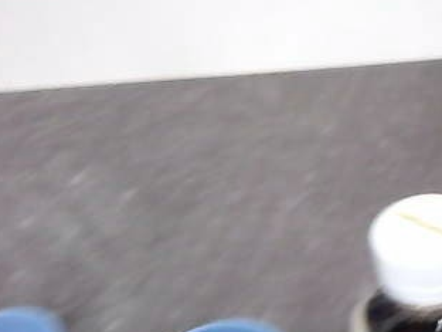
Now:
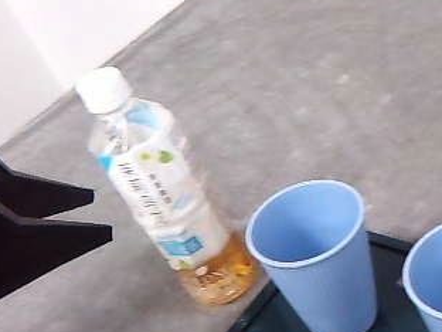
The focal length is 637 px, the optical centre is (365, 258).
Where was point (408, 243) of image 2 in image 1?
out of view
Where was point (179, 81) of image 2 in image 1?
out of view
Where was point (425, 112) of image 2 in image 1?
[175, 205]
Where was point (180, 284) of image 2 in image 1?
out of view
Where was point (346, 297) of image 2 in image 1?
out of view
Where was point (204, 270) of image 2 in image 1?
out of view
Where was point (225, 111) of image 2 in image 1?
out of view
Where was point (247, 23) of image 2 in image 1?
out of view
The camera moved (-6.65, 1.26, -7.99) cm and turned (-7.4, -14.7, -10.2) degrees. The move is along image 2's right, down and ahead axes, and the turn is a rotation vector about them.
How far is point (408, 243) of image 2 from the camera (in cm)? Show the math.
Match in image 1: out of view, so can't triangulate
Depth by eye ≈ 54.2 cm
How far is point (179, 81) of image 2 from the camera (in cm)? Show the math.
Match in image 1: out of view, so can't triangulate
Depth by eye ≈ 84.8 cm
